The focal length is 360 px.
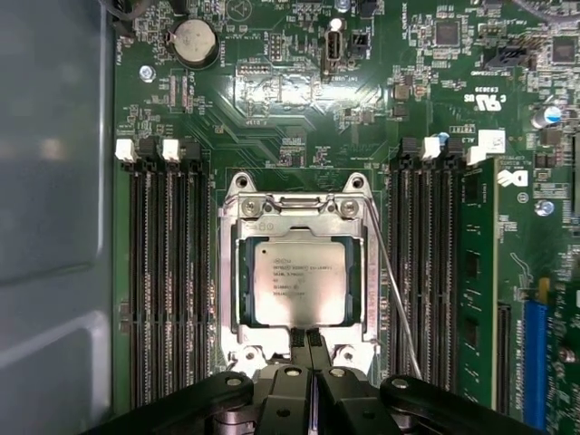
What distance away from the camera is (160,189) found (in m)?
0.172

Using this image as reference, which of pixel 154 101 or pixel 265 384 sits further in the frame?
pixel 154 101

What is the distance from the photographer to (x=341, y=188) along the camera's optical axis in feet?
0.580

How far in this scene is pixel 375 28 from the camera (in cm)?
17.7

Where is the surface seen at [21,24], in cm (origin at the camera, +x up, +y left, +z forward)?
(6.7, 8.9, 11.9)

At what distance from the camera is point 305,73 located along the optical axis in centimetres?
17.7

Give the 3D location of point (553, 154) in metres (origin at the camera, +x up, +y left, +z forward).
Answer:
(0.035, -0.132, 0.177)

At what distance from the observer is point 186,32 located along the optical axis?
16.9cm

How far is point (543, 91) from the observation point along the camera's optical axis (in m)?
0.178

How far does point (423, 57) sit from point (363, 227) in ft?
0.295

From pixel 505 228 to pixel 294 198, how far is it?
0.107m

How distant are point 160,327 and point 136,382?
0.030m

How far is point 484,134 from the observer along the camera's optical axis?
178 mm

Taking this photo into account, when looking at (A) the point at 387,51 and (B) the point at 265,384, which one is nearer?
(B) the point at 265,384

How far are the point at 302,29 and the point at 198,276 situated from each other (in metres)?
0.132

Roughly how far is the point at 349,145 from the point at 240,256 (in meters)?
0.076

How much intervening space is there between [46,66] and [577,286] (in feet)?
0.749

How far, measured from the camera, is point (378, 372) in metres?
0.177

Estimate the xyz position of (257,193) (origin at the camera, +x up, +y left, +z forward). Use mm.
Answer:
(15, 15, 172)

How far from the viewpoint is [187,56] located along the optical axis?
0.170 metres
